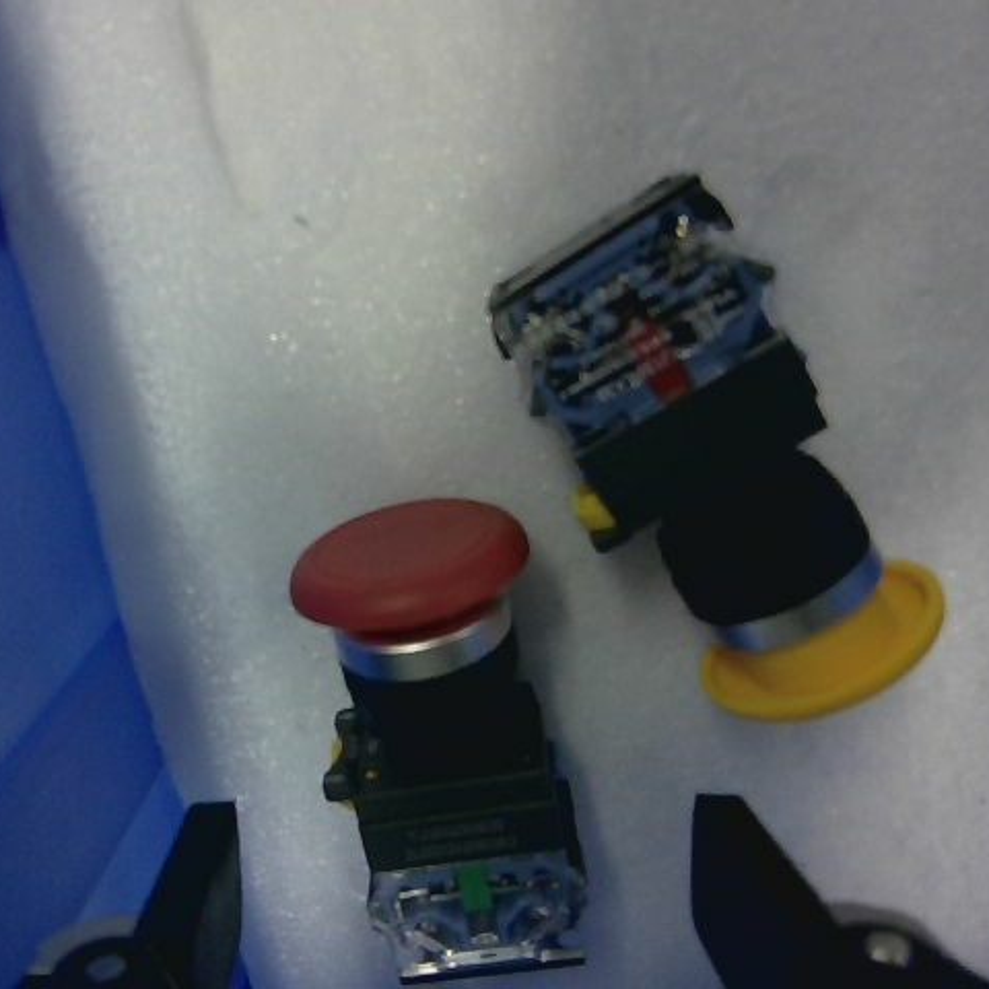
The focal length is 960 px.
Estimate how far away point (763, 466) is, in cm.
15.1
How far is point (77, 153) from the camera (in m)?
0.18
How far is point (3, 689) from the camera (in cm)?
16.0
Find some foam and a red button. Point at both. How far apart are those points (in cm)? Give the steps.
Foam: at (273, 200), depth ≈ 17.7 cm
Red button: at (415, 567), depth ≈ 16.3 cm
Offset in the image plane ≈ 7.2 cm
Depth offset = 17.7 − 16.3 = 1.4 cm
Distance = √(offset in the image plane² + depth offset²) = √(7.2² + 1.4²) = 7.3 cm
